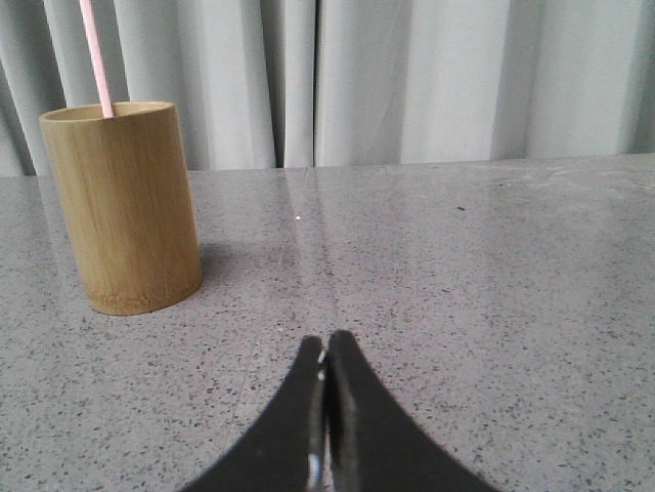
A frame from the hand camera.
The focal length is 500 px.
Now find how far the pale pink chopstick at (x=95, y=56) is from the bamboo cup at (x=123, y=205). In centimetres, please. 11.8
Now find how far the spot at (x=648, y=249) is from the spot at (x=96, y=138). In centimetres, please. 40.0
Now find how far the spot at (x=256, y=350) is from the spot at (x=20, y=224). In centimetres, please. 35.4
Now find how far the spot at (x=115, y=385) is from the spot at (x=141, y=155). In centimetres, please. 13.2
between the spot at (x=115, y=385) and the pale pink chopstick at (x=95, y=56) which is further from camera pale pink chopstick at (x=95, y=56)
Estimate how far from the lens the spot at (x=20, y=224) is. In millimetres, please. 514
